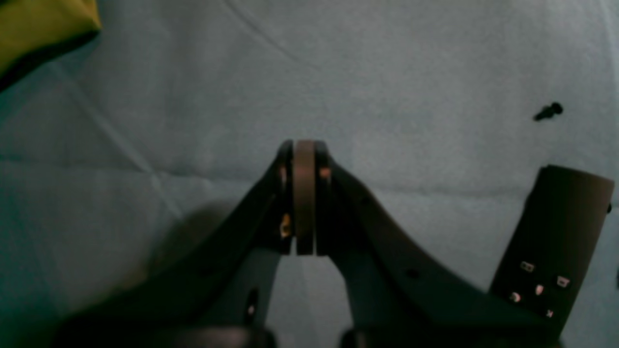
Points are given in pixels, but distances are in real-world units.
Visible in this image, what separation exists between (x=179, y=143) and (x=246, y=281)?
144 mm

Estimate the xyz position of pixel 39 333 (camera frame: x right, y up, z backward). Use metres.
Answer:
(-0.172, -0.102, -0.165)

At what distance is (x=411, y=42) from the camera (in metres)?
0.19

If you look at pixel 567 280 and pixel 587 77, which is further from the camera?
pixel 587 77

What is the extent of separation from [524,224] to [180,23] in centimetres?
27.2

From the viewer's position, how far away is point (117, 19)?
187 mm

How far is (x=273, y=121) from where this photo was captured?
0.594 ft

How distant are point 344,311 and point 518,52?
0.22 meters

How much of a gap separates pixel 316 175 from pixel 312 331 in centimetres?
12.5

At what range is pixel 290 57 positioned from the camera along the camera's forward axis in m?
0.19

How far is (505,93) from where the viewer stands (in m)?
0.18

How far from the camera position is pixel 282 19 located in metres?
0.19

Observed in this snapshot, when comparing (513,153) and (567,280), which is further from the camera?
(513,153)

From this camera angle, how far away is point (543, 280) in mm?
158

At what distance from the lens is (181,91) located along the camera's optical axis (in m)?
0.18

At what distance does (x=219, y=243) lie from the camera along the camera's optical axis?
64 mm

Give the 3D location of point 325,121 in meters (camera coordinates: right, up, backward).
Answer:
(0.011, 0.036, -0.181)

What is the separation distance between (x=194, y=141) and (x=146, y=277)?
9.3 cm

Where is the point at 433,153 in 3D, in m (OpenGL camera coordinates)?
(0.084, 0.014, -0.180)

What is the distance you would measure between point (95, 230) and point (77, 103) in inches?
3.47
